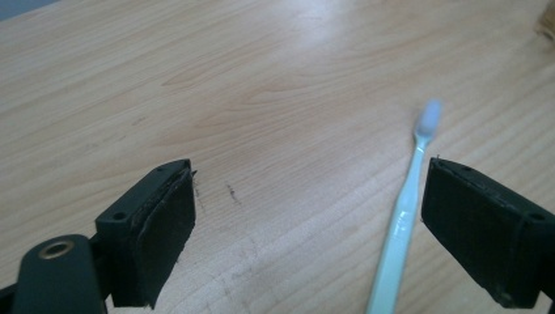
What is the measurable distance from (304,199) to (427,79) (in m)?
0.142

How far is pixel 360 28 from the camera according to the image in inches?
10.23

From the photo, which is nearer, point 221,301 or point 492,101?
point 221,301

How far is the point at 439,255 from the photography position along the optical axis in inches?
6.41

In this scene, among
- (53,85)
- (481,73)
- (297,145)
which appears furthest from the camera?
(53,85)

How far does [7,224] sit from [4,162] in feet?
0.174

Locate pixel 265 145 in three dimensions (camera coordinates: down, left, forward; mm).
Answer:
(-8, 9, 206)

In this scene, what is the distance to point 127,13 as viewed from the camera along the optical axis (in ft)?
0.964

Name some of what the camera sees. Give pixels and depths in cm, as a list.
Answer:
- toothbrush (403, 221): 17.0 cm

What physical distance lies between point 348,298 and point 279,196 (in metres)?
0.072

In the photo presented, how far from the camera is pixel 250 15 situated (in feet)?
0.916

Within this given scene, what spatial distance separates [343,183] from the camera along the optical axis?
188mm

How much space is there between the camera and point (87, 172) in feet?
0.672

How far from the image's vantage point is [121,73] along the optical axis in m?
0.252

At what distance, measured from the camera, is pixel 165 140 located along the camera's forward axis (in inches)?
8.43

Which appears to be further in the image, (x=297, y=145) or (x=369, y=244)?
(x=297, y=145)

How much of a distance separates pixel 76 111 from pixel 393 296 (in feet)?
0.877

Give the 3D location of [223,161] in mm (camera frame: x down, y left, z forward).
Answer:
(3, 39, 202)
